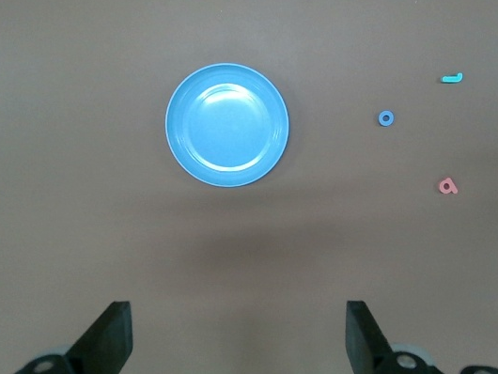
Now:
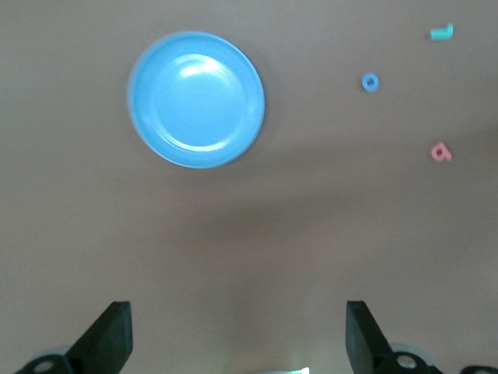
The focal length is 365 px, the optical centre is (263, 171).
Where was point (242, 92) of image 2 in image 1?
[269, 120]
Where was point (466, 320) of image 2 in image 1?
[467, 352]
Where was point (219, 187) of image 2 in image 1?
[239, 206]
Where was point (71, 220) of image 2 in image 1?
[97, 228]
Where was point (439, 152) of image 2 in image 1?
[446, 187]
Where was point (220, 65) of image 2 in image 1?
[250, 94]
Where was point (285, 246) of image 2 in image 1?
[297, 267]
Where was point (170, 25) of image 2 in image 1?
[208, 56]
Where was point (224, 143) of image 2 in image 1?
[247, 165]
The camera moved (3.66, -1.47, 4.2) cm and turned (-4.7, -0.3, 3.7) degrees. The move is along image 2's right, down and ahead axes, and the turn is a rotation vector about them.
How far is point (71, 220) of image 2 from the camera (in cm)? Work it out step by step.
In image 1: (97, 228)
Lens distortion: small
Without the rotation = (97, 228) rotated by (4.7, 0.3, -3.7) degrees = (104, 208)
Parallax in x = 104 - 71 = 33 px
Pixels from centre = 104 - 263 = -159 px
Depth = (focal length × move right - pixels from centre × move ahead) / parallax = (365 × 3.66 - (-159) × 4.2) / 33 = (1335.9 - (-667.8)) / 33 = 2003.7 / 33 = 60.7 cm
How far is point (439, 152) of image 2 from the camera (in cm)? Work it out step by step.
In image 1: (446, 187)
Lens distortion: small
Without the rotation = (446, 187) rotated by (4.7, 0.3, -3.7) degrees = (448, 145)
Parallax in x = 448 - 439 = 9 px, too small to triangulate
Depth ≈ 58.2 cm
